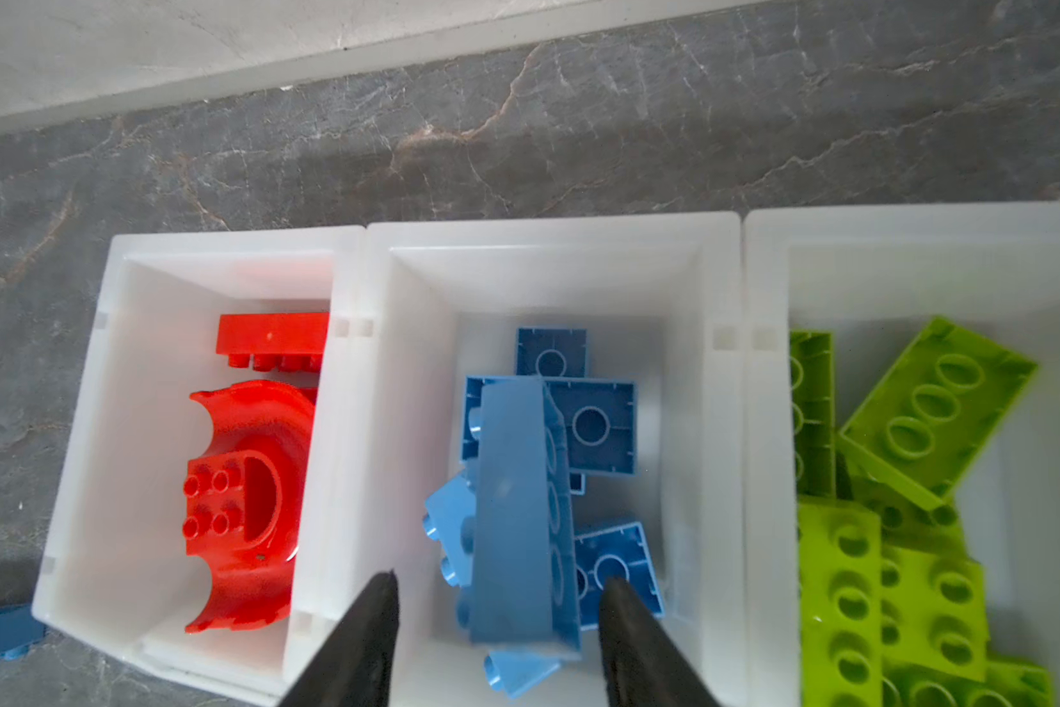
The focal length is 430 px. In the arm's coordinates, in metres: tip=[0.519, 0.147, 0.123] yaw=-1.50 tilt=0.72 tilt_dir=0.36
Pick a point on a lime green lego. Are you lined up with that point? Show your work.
Lime green lego: pixel (916, 433)
Spot straight below the gripper: (495, 594)
Offset right in the picture ≈ 0.131 m
Offset up in the picture ≈ 0.035 m
Picture right, in the arm's axes = (cos(yaw), sin(yaw)) = (cos(-1.50), sin(-1.50)) = (0.071, -0.997)
Picture up, in the arm's axes = (-sin(yaw), cos(yaw)) = (0.997, 0.071)
Move = offset right × picture right + offset up × picture up = 0.131 × (0.071, -0.997) + 0.035 × (0.997, 0.071) = (0.044, -0.128) m
New position = tip + move = (0.519, 0.147) + (0.044, -0.128) = (0.563, 0.019) m
Length of the move = √(0.044² + (-0.128)²) = 0.135 m
Lined up (within 0.02 m)? 0.135 ≥ 0.02, so no
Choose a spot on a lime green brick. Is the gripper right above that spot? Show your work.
Lime green brick: pixel (933, 609)
Spot straight below the gripper: (495, 594)
Offset right in the picture ≈ 0.119 m
Offset up in the picture ≈ -0.014 m
Picture right, in the arm's axes = (cos(yaw), sin(yaw)) = (cos(-1.50), sin(-1.50)) = (0.071, -0.997)
Picture up, in the arm's axes = (-sin(yaw), cos(yaw)) = (0.997, 0.071)
Move = offset right × picture right + offset up × picture up = 0.119 × (0.071, -0.997) + (-0.014) × (0.997, 0.071) = (-0.006, -0.120) m
New position = tip + move = (0.519, 0.147) + (-0.006, -0.120) = (0.513, 0.027) m
Length of the move = √((-0.006)² + (-0.120)²) = 0.120 m
Lined up (within 0.02 m)? 0.120 ≥ 0.02, so no
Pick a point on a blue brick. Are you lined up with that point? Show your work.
Blue brick: pixel (554, 353)
Spot straight below the gripper: (495, 594)
Offset right in the picture ≈ 0.006 m
Offset up in the picture ≈ 0.067 m
Picture right, in the arm's axes = (cos(yaw), sin(yaw)) = (cos(-1.50), sin(-1.50)) = (0.071, -0.997)
Picture up, in the arm's axes = (-sin(yaw), cos(yaw)) = (0.997, 0.071)
Move = offset right × picture right + offset up × picture up = 0.006 × (0.071, -0.997) + 0.067 × (0.997, 0.071) = (0.067, -0.001) m
New position = tip + move = (0.519, 0.147) + (0.067, -0.001) = (0.586, 0.146) m
Length of the move = √(0.067² + (-0.001)²) = 0.067 m
Lined up (within 0.02 m)? 0.067 ≥ 0.02, so no
